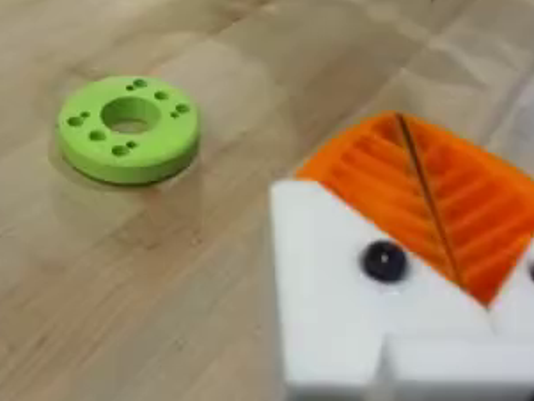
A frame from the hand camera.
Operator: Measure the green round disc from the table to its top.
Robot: 21 mm
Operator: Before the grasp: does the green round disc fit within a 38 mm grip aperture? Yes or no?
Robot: no
